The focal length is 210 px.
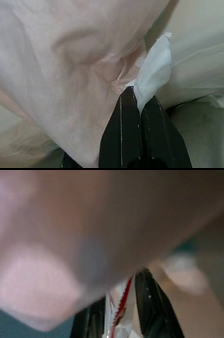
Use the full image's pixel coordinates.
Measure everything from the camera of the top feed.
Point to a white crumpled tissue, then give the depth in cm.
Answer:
(156,65), 8.4 cm

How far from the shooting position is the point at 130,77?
0.151 meters

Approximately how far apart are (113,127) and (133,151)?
1.1 centimetres

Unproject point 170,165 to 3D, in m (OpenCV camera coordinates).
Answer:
(0.020, 0.027, 0.074)

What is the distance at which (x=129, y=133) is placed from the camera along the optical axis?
0.072 metres

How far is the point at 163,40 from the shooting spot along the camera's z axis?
9.0 cm

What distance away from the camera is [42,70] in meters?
0.134

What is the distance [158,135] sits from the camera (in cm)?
8.0

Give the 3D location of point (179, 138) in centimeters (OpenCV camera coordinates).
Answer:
(2.3, 1.8, 7.4)

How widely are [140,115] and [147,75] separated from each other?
16mm

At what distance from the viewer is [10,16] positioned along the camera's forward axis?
0.151 m

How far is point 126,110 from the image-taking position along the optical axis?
79mm

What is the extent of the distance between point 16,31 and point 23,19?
1.2cm

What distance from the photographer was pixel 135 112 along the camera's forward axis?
0.082 meters
